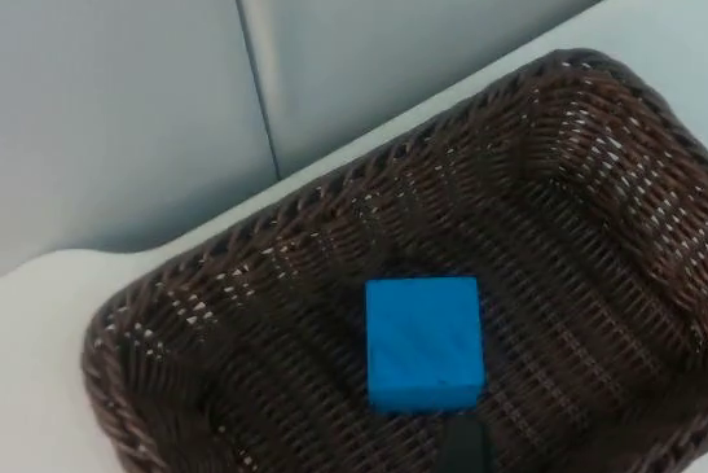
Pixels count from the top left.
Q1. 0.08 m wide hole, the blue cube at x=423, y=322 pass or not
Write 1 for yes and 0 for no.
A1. 1

